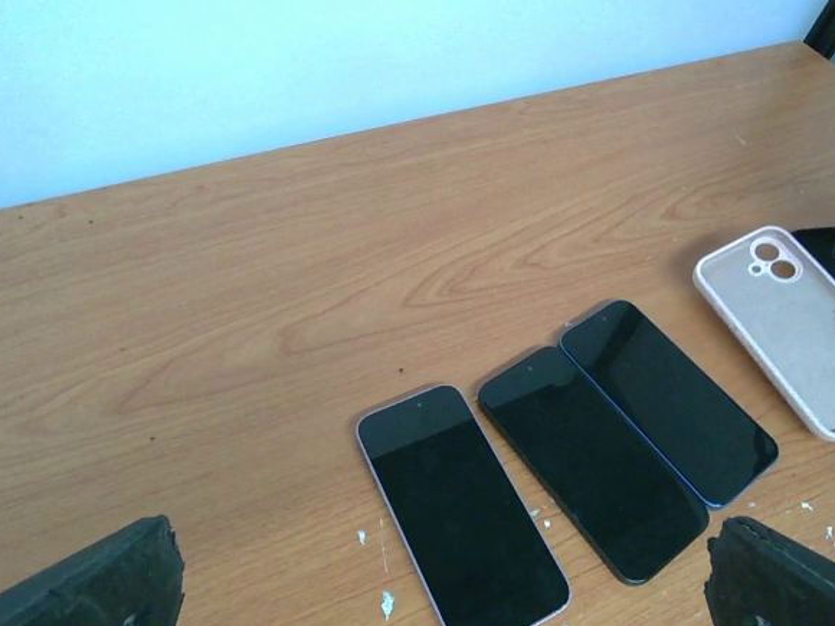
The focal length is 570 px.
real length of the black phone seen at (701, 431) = 14 centimetres
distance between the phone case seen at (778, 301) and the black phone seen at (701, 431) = 12 centimetres
